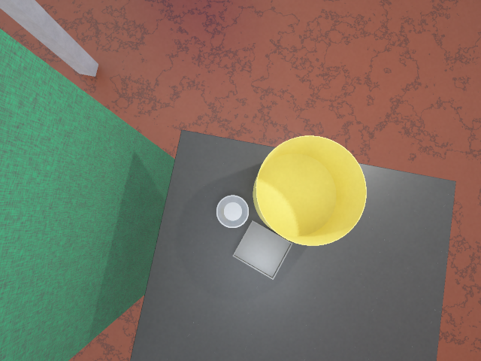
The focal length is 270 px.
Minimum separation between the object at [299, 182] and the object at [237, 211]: 0.8 inches
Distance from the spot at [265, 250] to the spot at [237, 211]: 5.3 inches
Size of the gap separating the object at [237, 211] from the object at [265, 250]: 0.7 inches
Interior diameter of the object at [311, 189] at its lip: 9.4 inches
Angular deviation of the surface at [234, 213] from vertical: 90 deg
